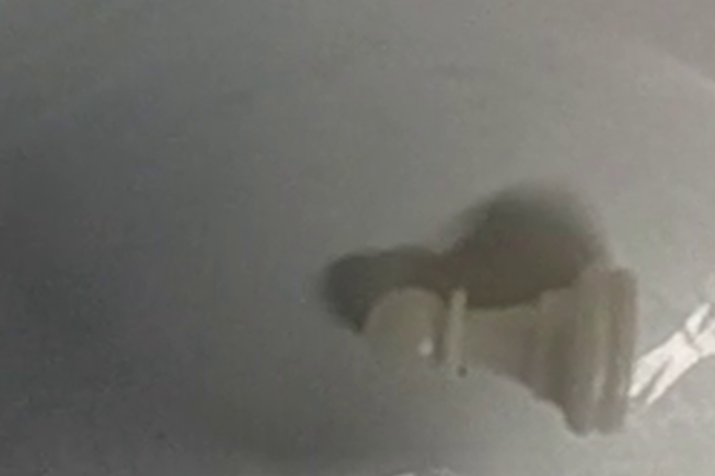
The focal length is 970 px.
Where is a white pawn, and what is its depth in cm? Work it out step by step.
Position in the image: (560, 344)
Edge pixels: (384, 349), (632, 349)
Size in pixels = 632 − 384 = 248 px
Physical size ≈ 2.3 cm
Depth = focal length × physical size / size in pixels = 970 × 2.3 / 248 = 9.0 cm
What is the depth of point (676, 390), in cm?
9.6
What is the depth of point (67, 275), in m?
0.090
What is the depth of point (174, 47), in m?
0.082
